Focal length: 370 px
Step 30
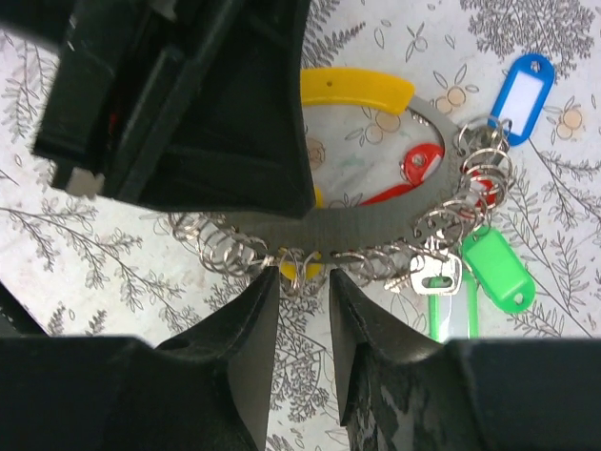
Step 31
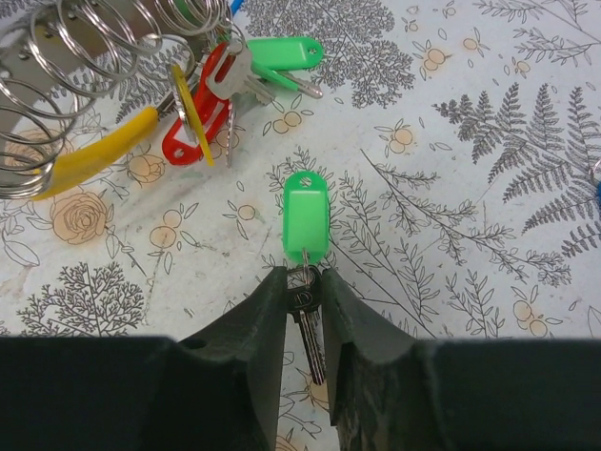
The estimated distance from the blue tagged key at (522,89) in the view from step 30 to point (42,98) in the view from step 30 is 238 millimeters.
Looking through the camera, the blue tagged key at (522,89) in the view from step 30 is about 185 millimeters away.
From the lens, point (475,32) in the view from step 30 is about 186 millimeters away.
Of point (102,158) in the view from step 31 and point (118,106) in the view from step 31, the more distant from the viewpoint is point (118,106) in the view from step 31.
